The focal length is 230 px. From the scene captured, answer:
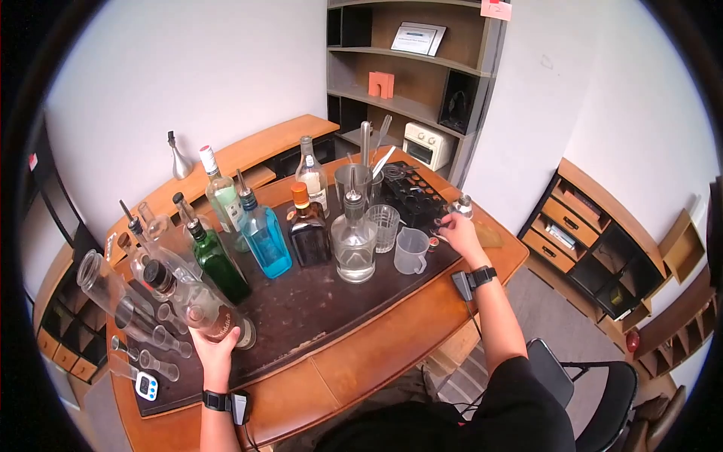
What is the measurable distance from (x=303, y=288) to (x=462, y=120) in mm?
1101

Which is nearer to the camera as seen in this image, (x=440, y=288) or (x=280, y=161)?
(x=440, y=288)

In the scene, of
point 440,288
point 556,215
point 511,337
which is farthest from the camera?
point 556,215

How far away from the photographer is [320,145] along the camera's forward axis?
144.9cm

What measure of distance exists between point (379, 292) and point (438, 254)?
19.1 centimetres

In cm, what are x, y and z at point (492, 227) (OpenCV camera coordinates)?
(36.0, -2.0, 63.5)

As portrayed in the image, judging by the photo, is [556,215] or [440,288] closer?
[440,288]

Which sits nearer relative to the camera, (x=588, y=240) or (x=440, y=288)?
(x=440, y=288)

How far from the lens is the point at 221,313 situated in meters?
0.292

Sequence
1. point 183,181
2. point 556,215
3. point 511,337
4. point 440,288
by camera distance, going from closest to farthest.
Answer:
point 511,337 → point 440,288 → point 183,181 → point 556,215

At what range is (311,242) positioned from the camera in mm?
486

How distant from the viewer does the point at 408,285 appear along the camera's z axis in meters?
0.528

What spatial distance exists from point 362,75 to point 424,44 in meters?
0.580

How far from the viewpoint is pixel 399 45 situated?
1.130 metres

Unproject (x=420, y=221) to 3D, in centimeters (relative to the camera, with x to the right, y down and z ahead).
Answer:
(13.0, -3.7, 63.4)

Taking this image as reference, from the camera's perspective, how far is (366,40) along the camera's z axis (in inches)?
51.37

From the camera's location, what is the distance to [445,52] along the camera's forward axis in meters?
1.014

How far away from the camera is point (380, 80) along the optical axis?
1.309 m

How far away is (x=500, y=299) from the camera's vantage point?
413 mm

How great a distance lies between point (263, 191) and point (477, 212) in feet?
2.296

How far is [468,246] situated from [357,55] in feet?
5.470

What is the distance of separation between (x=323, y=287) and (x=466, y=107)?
1.097m

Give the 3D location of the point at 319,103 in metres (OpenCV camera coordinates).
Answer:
(-0.443, -1.079, 1.647)
